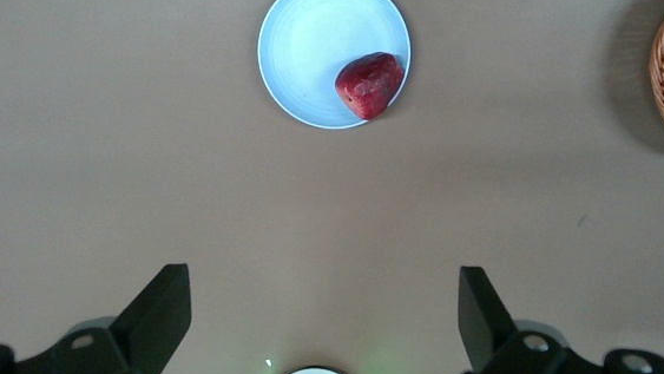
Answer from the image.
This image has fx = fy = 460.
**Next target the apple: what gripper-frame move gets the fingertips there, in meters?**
Travel 0.030 meters right, 0.073 meters up and 0.401 meters forward.

